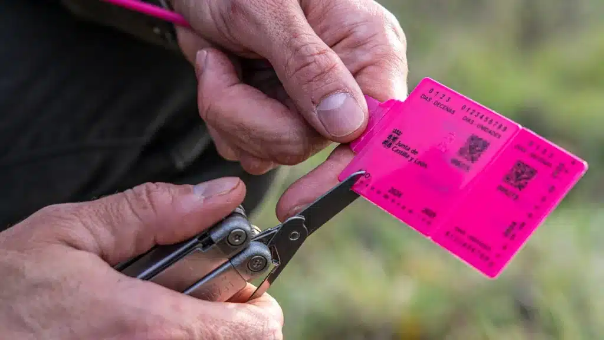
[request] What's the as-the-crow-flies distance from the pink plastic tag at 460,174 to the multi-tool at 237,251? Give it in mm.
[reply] 96 mm
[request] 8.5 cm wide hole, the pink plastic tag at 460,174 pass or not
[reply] yes
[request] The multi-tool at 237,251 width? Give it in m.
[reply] 0.035 m
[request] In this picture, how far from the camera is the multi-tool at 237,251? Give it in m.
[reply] 0.310 m
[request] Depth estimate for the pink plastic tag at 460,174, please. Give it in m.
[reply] 0.297 m
